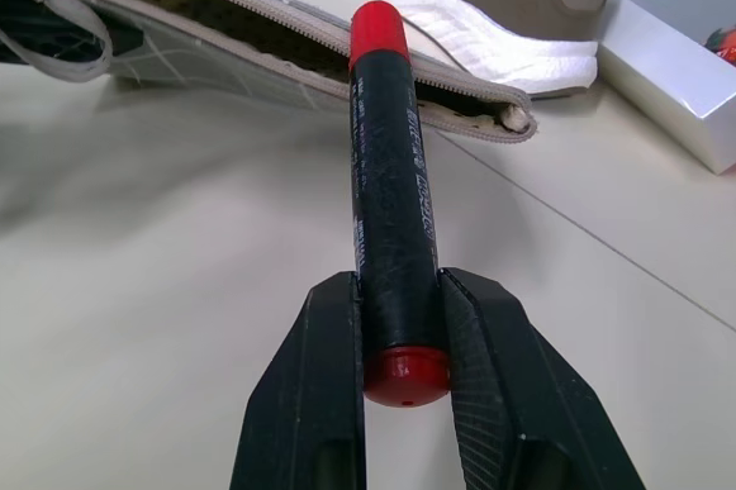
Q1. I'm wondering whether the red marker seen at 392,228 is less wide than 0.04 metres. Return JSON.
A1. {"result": true}

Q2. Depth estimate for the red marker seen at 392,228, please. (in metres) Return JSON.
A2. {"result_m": 0.10}

